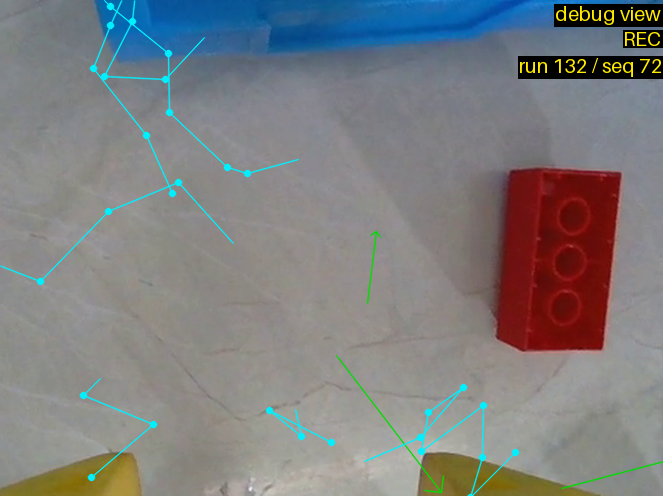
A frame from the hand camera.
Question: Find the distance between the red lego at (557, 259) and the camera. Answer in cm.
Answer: 20.2 centimetres

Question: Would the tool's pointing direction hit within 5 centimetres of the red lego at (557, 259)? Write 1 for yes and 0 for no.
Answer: 0

